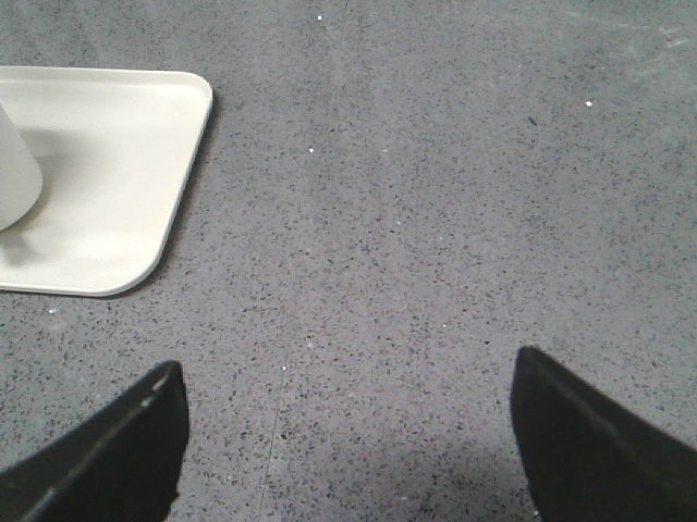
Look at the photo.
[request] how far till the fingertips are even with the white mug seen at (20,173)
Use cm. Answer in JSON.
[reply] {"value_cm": 26.0}
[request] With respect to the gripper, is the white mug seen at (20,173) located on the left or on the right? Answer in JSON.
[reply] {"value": "left"}
